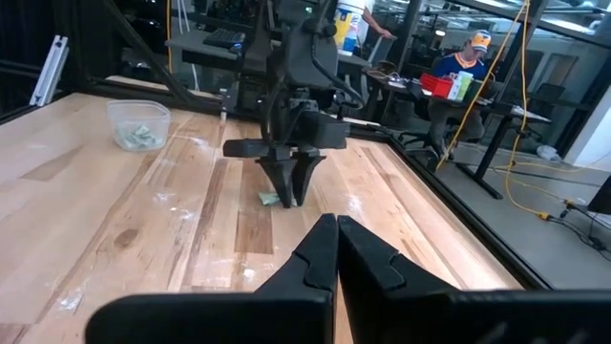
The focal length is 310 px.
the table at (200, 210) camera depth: 38.7 cm.
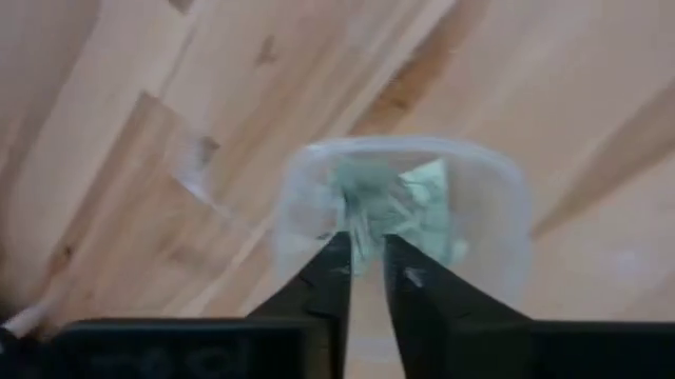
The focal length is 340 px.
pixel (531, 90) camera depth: 15.4 cm.
